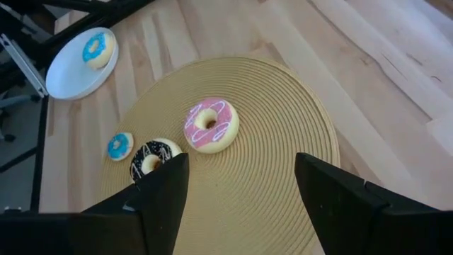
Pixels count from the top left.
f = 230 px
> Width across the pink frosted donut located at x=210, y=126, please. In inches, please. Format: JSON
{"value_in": 3.1}
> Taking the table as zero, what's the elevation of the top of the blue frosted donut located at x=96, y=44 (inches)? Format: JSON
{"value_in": 1.5}
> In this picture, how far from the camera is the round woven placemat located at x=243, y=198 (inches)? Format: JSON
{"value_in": 11.5}
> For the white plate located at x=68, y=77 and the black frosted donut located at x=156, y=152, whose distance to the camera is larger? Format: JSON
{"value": "white plate"}
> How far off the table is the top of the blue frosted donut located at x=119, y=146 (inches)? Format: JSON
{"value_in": 0.7}
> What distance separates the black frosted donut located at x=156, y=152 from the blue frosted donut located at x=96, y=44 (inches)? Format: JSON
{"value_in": 12.7}
